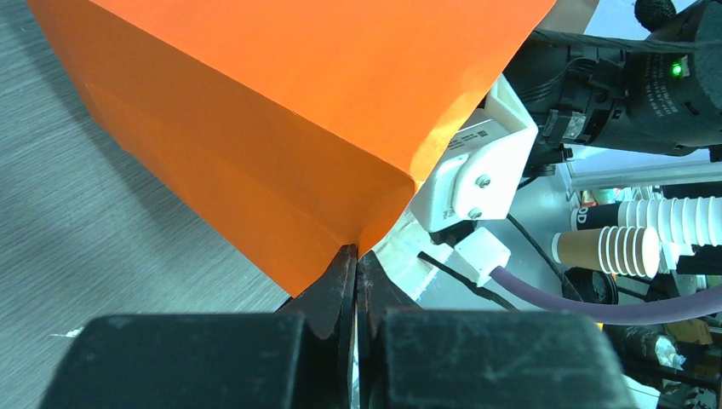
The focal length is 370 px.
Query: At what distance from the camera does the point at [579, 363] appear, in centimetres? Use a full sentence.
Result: The distance from the camera to the point at [579, 363] is 3.1 centimetres.
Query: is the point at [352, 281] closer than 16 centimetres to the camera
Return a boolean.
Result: True
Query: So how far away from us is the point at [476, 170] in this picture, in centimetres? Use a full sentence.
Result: From the viewpoint of this photo, the point at [476, 170] is 14.1 centimetres away.
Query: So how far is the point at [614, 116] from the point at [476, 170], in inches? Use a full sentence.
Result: distance from the point at [614, 116] to the point at [476, 170] is roughly 3.9 inches
